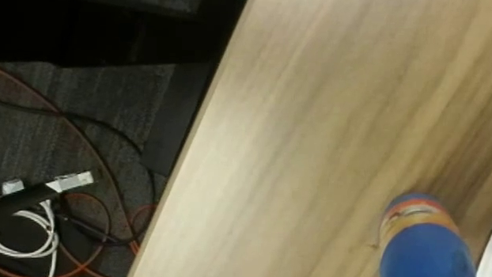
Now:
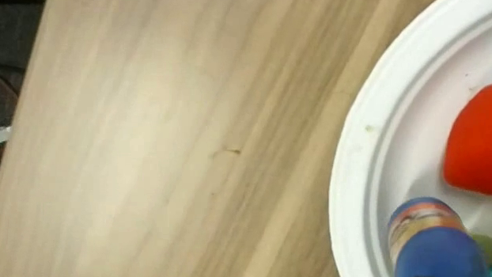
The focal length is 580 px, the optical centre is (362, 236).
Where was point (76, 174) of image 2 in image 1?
[212, 261]
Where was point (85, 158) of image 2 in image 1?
[223, 246]
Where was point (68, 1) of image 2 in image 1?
[228, 97]
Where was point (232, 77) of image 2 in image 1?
[378, 175]
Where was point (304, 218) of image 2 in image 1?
out of view
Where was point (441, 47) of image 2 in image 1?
out of view
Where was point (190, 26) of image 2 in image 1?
[342, 124]
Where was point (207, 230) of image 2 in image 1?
out of view
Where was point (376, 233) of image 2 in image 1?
out of view
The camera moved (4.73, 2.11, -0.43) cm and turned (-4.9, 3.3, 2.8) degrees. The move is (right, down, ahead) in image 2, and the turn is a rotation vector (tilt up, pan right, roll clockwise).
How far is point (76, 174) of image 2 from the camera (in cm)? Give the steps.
Match in image 1: (212, 261)
Lens distortion: small
With the camera's turn undone = (212, 261) rotated by (4.9, -3.3, -2.8) degrees = (176, 220)
Disparity in x = 176 − 76 = 100 px
Pixels from centre = 176 − 362 = -186 px
Depth = (focal length × move right − pixels from centre × move ahead) ÷ disparity = (580 × 4.73 − (-186) × (-0.43)) ÷ 100 = (2743.4 − 79.98) ÷ 100 = 2663.42 ÷ 100 = 26.6 cm
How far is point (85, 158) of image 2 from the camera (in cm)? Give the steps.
Match in image 1: (223, 246)
Lens distortion: small
With the camera's turn undone = (223, 246) rotated by (4.9, -3.3, -2.8) degrees = (186, 204)
Disparity in x = 186 − 85 = 101 px
Pixels from centre = 186 − 362 = -176 px
Depth = (focal length × move right − pixels from centre × move ahead) ÷ disparity = (580 × 4.73 − (-176) × (-0.43)) ÷ 101 = (2743.4 − 75.68) ÷ 101 = 2667.72 ÷ 101 = 26.4 cm
